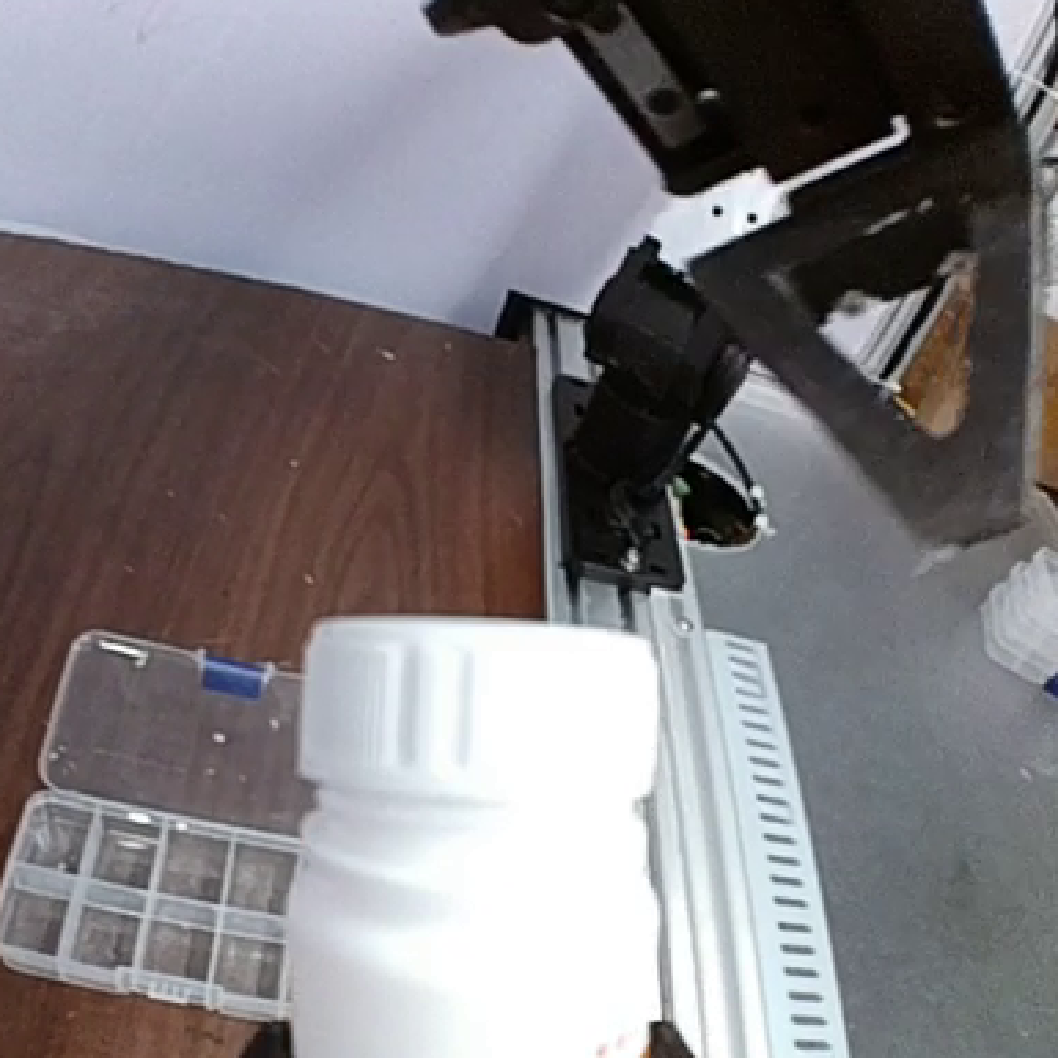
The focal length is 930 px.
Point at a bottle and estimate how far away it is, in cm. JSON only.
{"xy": [474, 921], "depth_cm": 6.4}
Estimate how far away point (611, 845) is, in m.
0.069
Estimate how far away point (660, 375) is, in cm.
46.8
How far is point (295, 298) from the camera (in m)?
0.637
